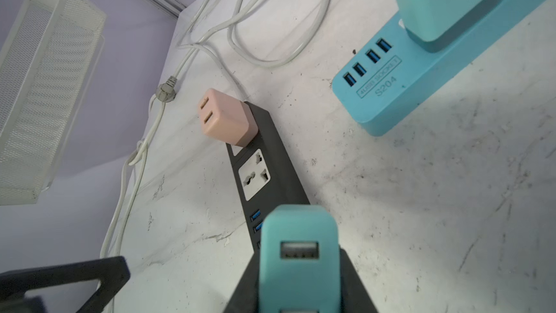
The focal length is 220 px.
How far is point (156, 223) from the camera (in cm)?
36.5
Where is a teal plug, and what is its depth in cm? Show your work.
Position in the image: (300, 296)
Endpoints: (259, 270), (339, 271)
Apparent size = √((339 − 259)² + (271 − 270)²) = 80 px
Physical size ≈ 2.5 cm
Depth = focal length × physical size / apparent size = 220 × 2.5 / 80 = 6.9 cm
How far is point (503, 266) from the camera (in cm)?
11.4
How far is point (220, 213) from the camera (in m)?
0.267
